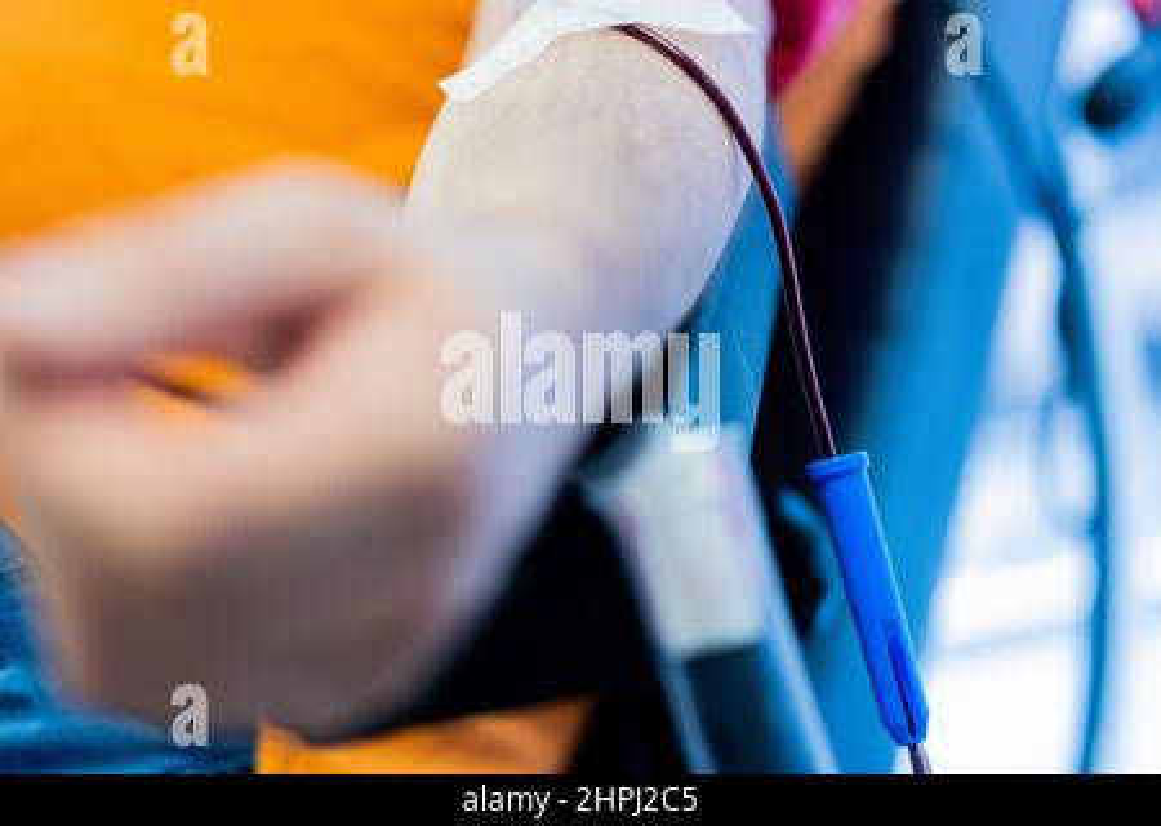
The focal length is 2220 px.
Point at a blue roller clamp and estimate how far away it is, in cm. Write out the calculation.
Pixel: (873, 594)
Endpoints: (837, 458), (914, 744)
Span in the image = sqrt((914 - 837)^2 + (744 - 458)^2) = 296 px
Actual span: about 6.0 cm
Depth = focal length * actual span / span in the image = 2220 * 6.0 / 296 = 45.0 cm
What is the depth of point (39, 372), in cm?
29.4
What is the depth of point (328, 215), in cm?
30.1
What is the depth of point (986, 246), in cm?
63.1
